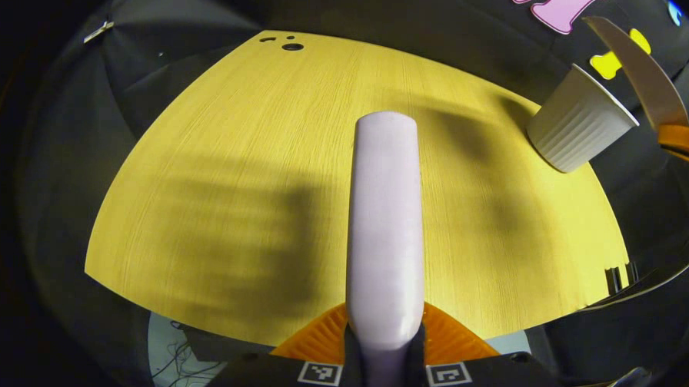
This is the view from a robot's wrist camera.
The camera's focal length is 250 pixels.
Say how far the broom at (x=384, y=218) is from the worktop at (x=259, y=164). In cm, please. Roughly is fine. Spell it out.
twenty-four centimetres
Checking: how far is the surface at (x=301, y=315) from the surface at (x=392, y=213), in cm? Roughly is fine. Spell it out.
eighteen centimetres
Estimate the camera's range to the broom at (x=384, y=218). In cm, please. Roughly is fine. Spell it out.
eleven centimetres
